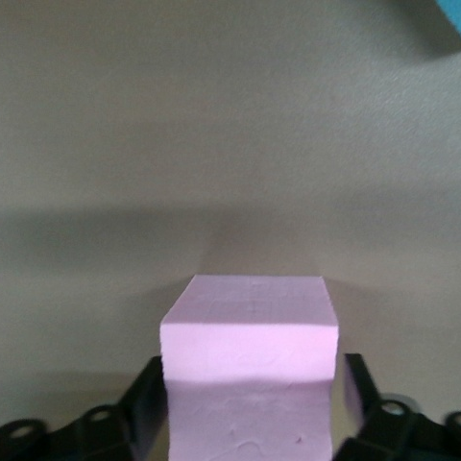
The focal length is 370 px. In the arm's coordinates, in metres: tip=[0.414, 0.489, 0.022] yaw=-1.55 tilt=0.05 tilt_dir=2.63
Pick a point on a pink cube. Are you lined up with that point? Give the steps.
Pink cube: at (251, 370)
Spot straight below the gripper: (257, 367)
Error right in the image ≈ 0.002 m
Error up in the image ≈ 0.023 m
Image right, in the arm's axes = (cos(yaw), sin(yaw)) = (cos(-1.55), sin(-1.55)) = (0.021, -1.000)
Image up, in the arm's axes = (-sin(yaw), cos(yaw)) = (1.000, 0.021)
Move = error right · image right + error up · image up = 0.002 · (0.021, -1.000) + 0.023 · (1.000, 0.021) = (0.023, -0.002) m
New position = tip + move = (0.414, 0.489) + (0.023, -0.002) = (0.437, 0.487) m
Distance to move = √(0.023² + (-0.002)²) = 0.023 m
Lined up (within 0.02 m)? 0.023 ≥ 0.02, so no
